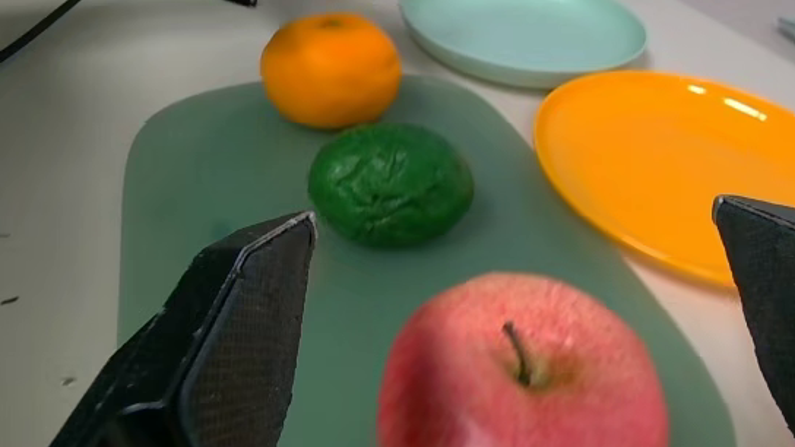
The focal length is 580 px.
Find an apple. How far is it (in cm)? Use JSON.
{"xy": [523, 409], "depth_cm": 13.0}
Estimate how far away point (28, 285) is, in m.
0.23
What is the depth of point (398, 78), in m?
0.33
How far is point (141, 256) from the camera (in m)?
0.24
